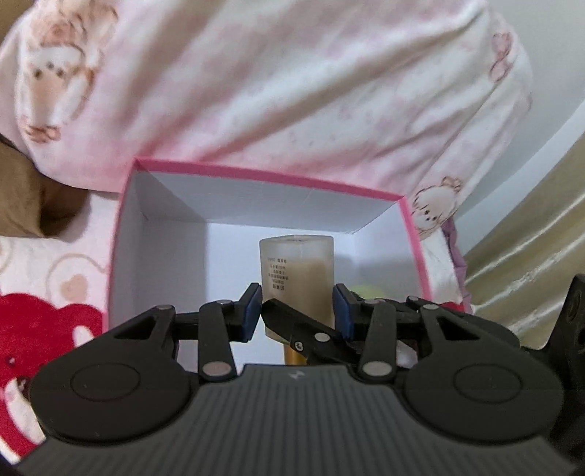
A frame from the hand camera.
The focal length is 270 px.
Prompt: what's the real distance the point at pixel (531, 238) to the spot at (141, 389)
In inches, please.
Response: 29.6

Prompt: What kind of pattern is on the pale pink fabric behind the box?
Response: A floral-looking print

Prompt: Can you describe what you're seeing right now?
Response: I see a black gripper holding a plain light-brown object over an open box with a white interior and pink edges, with patterned fabric around it.

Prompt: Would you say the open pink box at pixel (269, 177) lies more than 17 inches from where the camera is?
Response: No

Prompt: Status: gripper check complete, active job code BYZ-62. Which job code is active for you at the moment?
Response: The active job code is BYZ-62.

